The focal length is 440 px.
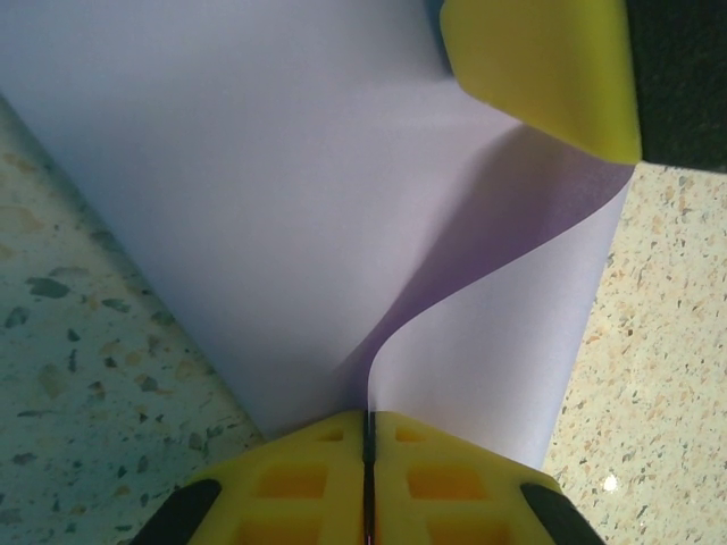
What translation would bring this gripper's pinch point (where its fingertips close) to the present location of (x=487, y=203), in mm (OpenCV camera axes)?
(26, -49, 3)

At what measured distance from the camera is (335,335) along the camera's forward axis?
86mm

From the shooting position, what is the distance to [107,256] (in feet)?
0.222

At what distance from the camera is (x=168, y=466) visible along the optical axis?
0.079 meters

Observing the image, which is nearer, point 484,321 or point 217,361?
point 217,361

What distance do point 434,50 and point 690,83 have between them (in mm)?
47

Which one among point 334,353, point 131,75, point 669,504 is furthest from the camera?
point 669,504

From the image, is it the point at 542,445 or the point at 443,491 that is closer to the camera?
the point at 443,491

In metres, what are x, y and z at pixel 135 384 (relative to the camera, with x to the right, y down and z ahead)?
(-0.038, 0.019, 0.073)

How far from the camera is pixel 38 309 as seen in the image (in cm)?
6.5

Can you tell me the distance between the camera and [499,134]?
0.093 meters

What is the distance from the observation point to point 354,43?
0.076 meters

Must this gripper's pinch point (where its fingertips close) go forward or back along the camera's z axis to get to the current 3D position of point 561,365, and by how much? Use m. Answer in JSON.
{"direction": "forward", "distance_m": 0.023}

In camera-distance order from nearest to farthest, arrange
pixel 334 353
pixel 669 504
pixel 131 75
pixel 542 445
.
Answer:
pixel 131 75
pixel 334 353
pixel 542 445
pixel 669 504

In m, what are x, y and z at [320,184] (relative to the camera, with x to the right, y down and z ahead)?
(-0.008, -0.015, 0.078)

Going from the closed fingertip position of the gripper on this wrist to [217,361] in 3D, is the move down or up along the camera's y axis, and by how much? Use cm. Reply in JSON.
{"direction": "up", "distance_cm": 1.9}

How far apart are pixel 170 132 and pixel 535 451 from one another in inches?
4.55

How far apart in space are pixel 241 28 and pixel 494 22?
3.8 centimetres

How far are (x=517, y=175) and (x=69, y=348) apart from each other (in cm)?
9.1

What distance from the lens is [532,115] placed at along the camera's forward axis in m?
0.065

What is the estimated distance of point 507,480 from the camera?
6.3 cm

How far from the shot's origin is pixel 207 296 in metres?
0.074

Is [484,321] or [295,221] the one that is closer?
[295,221]

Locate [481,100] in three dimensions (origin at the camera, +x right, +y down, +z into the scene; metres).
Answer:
(0.021, -0.030, 0.077)

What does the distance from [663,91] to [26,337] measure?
0.297 feet

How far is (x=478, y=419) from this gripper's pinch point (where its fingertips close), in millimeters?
29
